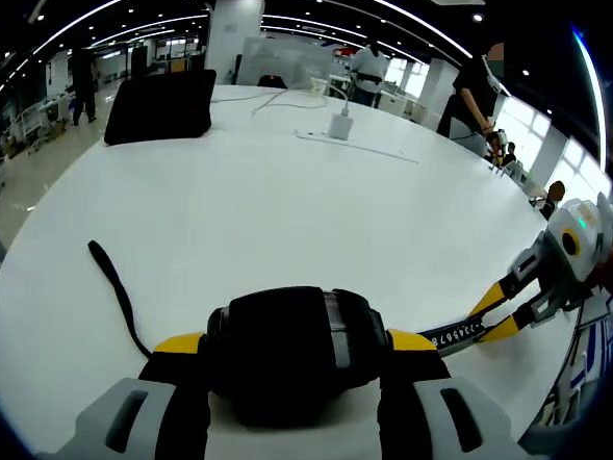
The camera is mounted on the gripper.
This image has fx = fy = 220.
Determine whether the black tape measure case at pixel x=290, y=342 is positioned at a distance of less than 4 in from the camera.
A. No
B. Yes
B
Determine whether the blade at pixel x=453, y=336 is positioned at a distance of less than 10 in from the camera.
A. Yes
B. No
A
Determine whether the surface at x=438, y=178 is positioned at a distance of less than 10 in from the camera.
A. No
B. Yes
A
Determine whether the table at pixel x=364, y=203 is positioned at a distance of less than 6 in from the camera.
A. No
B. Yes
A
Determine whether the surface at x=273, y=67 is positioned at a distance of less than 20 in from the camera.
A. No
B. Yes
A
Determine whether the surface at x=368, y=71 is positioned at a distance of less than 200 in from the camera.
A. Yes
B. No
A
